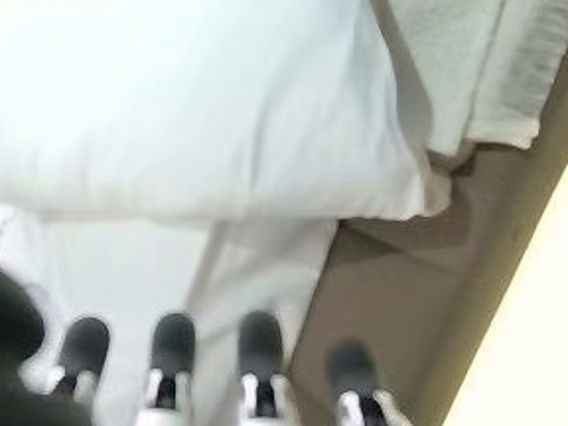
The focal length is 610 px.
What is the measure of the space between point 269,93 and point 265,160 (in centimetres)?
6.5

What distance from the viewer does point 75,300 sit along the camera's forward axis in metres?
0.949

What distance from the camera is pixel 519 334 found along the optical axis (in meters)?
0.729

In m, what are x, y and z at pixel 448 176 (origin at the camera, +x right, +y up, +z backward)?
(0.162, 0.036, -0.665)

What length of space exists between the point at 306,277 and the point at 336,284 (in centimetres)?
3.7

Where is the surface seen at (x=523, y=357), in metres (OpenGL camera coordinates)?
(0.262, -0.164, -0.746)

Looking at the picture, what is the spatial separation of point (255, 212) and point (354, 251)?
160 mm

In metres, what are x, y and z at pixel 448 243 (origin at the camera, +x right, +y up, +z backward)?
(0.165, -0.033, -0.675)

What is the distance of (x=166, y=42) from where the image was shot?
69.7cm

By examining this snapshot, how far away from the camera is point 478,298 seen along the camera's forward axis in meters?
0.668

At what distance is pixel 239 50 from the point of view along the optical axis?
2.070 ft

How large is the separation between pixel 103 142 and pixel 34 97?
24.9 centimetres

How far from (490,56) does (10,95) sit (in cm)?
73.1

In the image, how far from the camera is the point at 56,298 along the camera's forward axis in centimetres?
103.3

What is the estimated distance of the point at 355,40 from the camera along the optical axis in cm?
60.0

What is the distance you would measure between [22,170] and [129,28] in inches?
13.22

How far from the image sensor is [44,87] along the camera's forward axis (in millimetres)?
899

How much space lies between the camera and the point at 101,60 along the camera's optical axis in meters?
0.797
